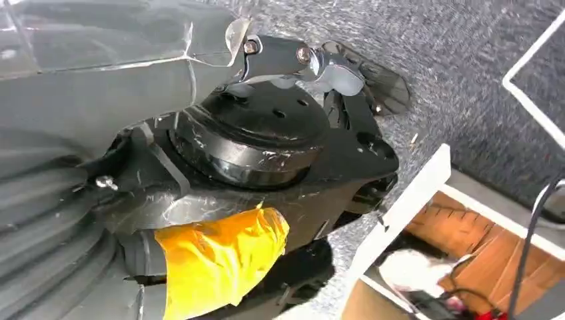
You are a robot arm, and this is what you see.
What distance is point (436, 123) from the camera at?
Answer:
It's about 25.7 inches away.
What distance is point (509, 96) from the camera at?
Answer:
It's about 22.1 inches away.
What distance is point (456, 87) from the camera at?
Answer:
It's about 23.7 inches away.
